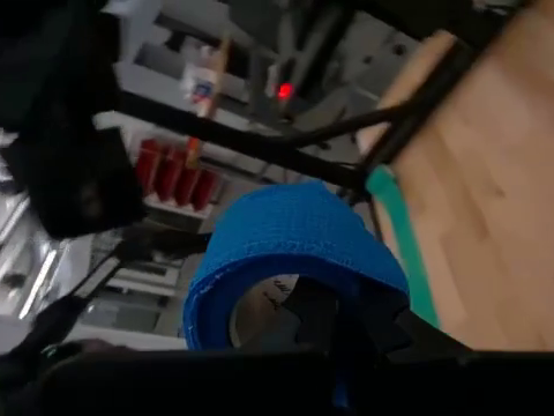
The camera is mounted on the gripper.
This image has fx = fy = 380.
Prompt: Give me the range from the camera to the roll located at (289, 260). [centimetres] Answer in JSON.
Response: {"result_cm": 8.4}

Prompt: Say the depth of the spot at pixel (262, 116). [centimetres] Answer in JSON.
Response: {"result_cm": 282.6}

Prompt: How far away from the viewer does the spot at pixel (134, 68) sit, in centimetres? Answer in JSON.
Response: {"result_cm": 438.8}

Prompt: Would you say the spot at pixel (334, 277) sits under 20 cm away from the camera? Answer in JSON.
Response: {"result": true}

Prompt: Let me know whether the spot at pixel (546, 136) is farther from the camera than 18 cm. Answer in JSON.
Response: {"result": true}

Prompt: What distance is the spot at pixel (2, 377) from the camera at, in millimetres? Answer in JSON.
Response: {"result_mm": 551}

